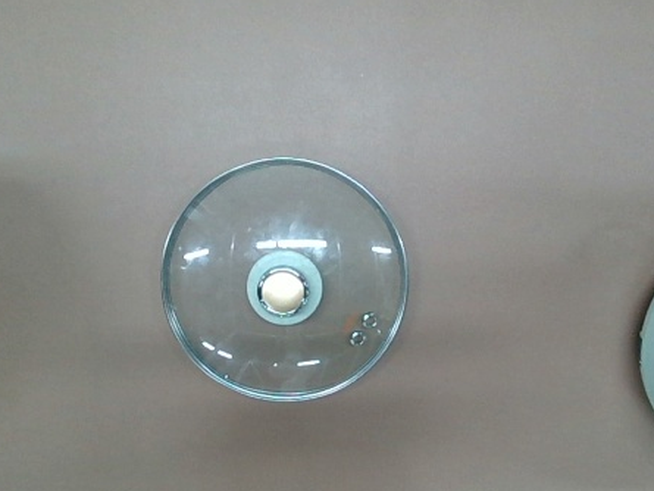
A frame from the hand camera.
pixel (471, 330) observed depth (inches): 22.3
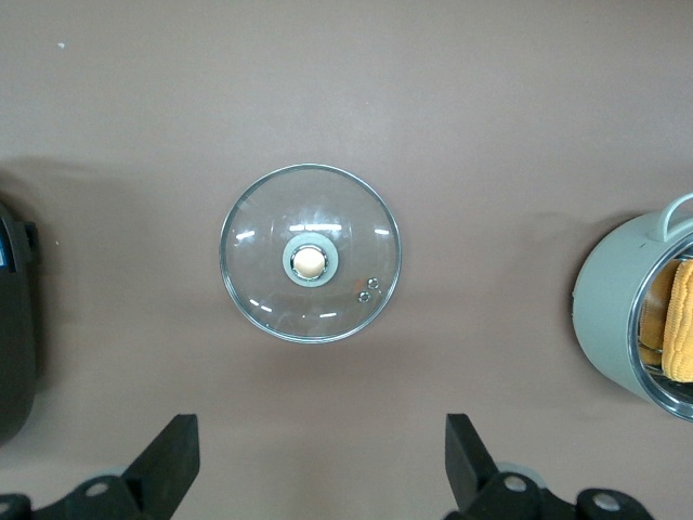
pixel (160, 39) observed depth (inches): 20.3
